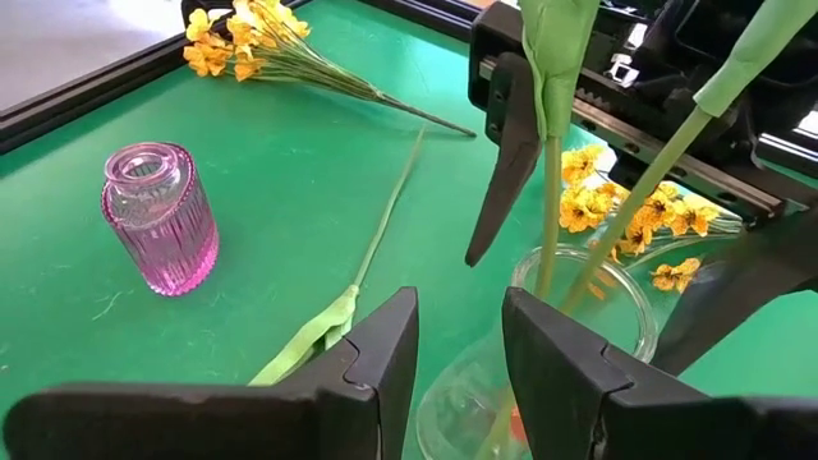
Q: How far must the end effector move forward until its tips are level with the pink ribbed vase?
A: 0.112 m.
Q: How far apart sideways are the gripper tips and the pink ribbed vase, and in what direction?
A: 0.146 m to the left.
